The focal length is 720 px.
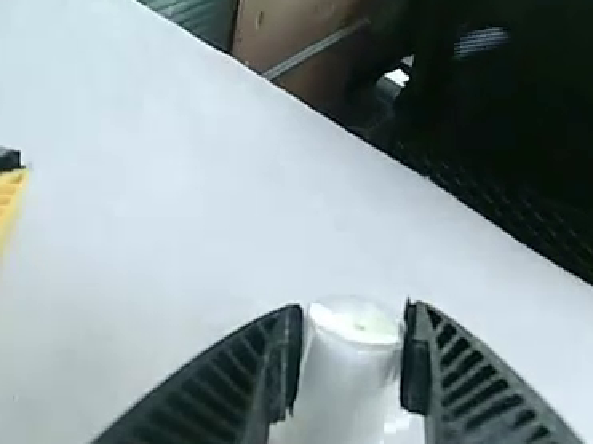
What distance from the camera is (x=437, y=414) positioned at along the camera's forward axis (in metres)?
0.104

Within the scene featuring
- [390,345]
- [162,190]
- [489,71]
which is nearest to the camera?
[390,345]

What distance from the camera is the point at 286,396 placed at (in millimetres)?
130

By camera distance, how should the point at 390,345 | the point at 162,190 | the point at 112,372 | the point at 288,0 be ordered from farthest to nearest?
the point at 288,0
the point at 162,190
the point at 112,372
the point at 390,345

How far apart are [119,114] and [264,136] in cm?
8.8

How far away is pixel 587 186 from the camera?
1.939 feet

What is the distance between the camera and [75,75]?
18.27 inches

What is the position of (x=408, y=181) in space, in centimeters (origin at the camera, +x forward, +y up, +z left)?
(47.2, 2.7, -7.4)

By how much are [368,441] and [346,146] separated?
0.346 metres

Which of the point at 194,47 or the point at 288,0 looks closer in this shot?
the point at 194,47

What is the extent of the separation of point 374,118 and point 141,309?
0.410m

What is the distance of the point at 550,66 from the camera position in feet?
1.787

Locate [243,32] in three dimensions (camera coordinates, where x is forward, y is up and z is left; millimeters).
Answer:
(1079, 281, 78)

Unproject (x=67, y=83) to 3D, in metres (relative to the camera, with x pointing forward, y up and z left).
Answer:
(0.457, 0.085, 0.139)

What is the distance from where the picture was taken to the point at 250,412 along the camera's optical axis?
105mm

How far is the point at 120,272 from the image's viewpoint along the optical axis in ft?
1.227

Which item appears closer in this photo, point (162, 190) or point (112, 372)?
point (112, 372)

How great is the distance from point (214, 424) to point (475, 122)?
1.886 feet

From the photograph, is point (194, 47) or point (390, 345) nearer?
point (390, 345)

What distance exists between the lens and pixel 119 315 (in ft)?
1.171

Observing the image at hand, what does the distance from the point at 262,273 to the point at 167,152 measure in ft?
0.333

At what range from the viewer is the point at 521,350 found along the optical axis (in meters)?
0.398

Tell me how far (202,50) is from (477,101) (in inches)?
9.85
